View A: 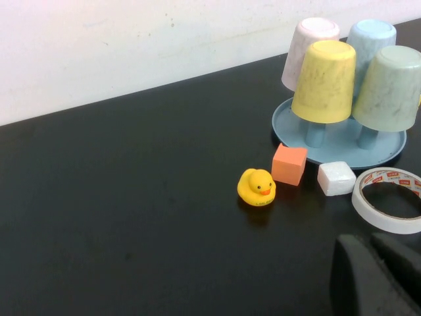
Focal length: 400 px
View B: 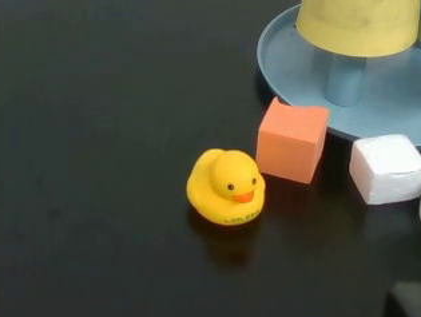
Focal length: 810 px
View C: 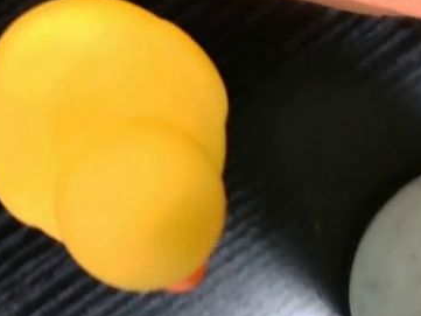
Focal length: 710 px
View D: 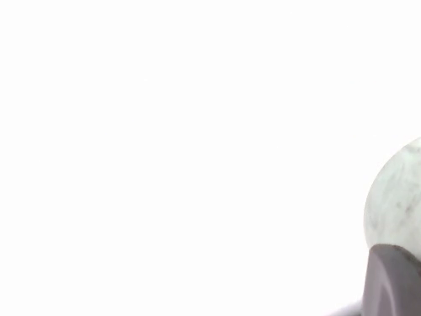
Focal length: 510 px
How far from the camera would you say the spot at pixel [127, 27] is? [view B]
Approximately 26.1in.

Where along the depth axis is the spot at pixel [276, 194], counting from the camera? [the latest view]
24.1in, roughly.

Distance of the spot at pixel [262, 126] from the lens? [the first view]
Approximately 24.6in.

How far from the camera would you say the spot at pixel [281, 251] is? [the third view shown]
It's about 6.7in away.

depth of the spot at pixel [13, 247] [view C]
Roughly 6.2in from the viewpoint.

